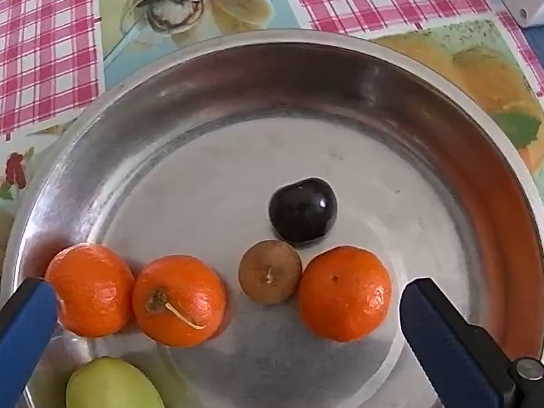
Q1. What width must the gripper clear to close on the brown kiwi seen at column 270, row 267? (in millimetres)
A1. About 25 mm

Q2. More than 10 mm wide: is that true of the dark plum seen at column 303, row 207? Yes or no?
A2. Yes

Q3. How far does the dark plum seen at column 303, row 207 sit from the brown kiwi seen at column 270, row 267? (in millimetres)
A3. About 27 mm

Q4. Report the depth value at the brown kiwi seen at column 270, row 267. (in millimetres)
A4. About 154 mm

